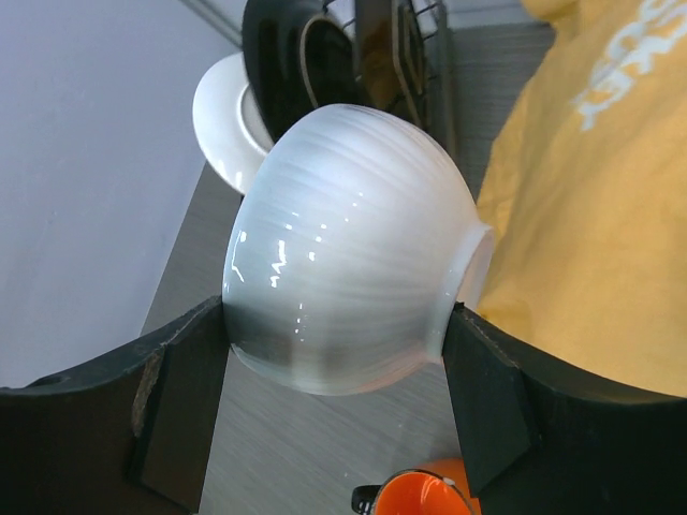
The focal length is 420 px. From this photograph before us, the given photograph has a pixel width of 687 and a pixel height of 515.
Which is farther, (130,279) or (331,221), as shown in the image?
(130,279)

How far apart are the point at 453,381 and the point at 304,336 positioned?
0.159ft

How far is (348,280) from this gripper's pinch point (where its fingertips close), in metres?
0.032

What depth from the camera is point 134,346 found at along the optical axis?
96 millimetres

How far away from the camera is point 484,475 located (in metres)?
0.101

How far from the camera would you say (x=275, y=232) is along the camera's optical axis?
122 mm

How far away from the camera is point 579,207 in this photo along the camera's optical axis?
0.257 metres

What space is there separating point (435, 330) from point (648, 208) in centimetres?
18.2

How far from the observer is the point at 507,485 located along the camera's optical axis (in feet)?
0.287

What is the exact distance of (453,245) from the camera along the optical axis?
133mm

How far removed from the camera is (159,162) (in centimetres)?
74.1

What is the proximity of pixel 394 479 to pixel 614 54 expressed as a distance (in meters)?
0.346

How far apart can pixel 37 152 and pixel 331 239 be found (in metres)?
0.676

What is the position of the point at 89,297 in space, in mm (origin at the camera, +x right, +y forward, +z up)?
(-438, 715, -70)

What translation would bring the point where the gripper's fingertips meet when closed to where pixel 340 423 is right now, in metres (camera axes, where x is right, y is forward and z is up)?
(-0.002, 0.318, -0.167)

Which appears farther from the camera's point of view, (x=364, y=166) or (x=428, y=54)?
(x=428, y=54)

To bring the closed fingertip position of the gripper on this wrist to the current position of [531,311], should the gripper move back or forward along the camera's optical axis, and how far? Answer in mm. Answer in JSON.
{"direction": "forward", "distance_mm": 131}

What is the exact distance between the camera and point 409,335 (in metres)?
0.131

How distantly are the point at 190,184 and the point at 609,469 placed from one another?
2.569ft

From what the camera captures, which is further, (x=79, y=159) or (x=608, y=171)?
(x=79, y=159)

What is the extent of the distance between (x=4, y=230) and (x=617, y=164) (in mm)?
745

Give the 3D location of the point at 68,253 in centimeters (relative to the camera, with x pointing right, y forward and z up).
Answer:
(-44.7, 67.2, 0.5)

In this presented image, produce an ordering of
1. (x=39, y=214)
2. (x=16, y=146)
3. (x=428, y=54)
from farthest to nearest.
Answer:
(x=39, y=214) > (x=16, y=146) > (x=428, y=54)

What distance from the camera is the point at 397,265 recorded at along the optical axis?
4.87 inches

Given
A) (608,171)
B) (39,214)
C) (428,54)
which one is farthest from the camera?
(39,214)

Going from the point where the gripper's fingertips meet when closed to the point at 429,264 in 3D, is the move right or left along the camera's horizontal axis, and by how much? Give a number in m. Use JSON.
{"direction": "right", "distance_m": 0.029}

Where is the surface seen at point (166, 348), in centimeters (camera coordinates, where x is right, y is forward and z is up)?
(-4.0, 9.4, -2.0)
